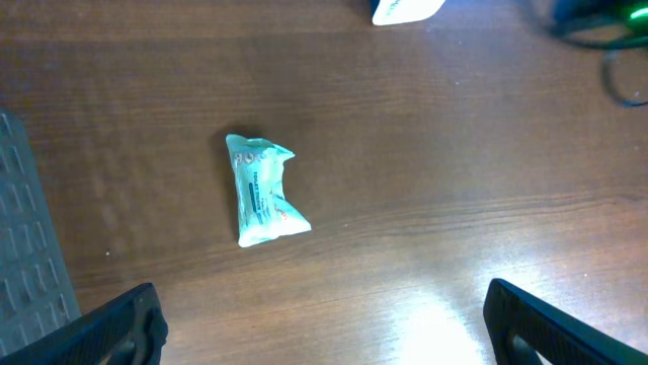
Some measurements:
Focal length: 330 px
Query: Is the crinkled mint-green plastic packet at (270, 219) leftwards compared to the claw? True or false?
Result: true
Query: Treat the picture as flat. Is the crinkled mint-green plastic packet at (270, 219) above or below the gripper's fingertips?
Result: above
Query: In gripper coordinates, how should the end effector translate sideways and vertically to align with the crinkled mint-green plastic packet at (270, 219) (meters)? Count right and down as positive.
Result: -0.058, 0.119
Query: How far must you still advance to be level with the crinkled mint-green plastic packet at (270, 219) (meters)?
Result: 0.231
